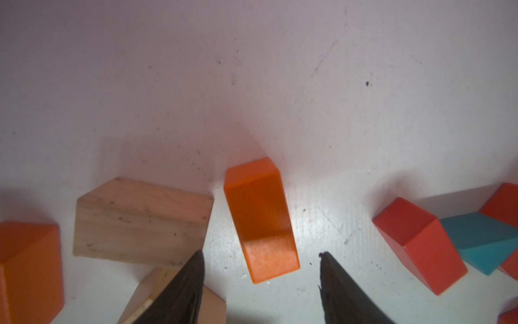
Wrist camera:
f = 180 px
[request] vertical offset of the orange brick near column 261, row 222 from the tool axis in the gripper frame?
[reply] up: 16 mm
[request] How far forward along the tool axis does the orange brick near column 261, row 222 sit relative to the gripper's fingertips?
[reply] 11 mm
